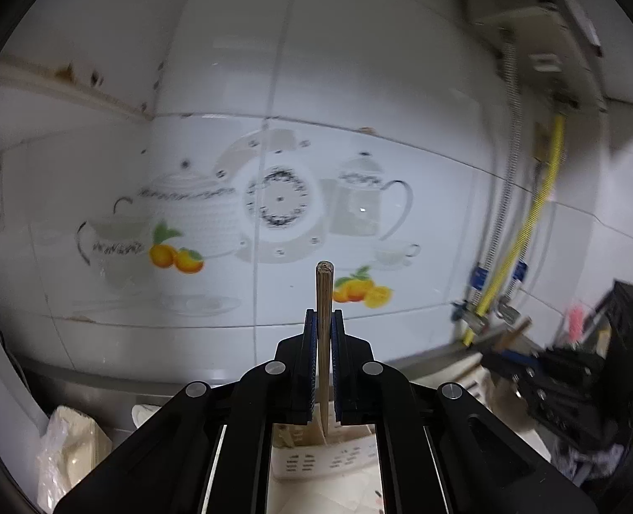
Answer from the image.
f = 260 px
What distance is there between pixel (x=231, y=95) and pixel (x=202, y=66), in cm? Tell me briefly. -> Taking depth into account, pixel (x=231, y=95) and pixel (x=202, y=66) are 5 centimetres apart.
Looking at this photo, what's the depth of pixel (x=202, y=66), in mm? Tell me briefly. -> From where the picture was taken, pixel (x=202, y=66) is about 192 millimetres away.
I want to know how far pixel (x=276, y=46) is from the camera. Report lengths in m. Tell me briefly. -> Pixel (x=276, y=46) is at a depth of 0.21 metres.
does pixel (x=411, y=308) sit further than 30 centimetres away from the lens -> Yes
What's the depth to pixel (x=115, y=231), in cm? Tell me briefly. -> The camera sees pixel (x=115, y=231) at a depth of 22 centimetres.
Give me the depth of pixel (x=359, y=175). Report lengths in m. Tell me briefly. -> The camera is separated from pixel (x=359, y=175) by 0.29 metres.
